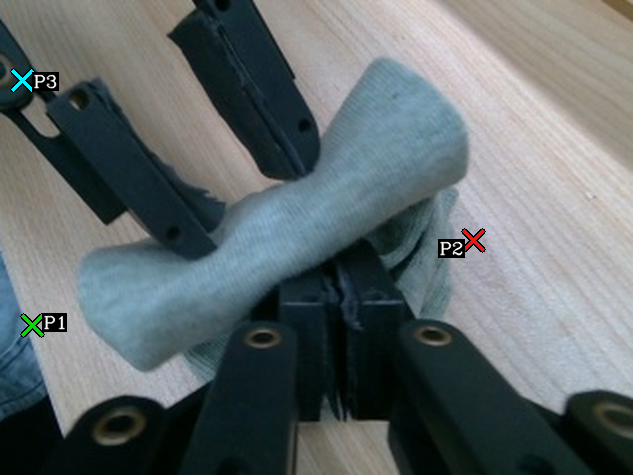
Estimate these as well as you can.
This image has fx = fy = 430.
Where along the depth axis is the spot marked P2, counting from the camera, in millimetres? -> About 127 millimetres
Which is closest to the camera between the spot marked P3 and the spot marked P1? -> The spot marked P3
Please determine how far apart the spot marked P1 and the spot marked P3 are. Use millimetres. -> About 88 millimetres
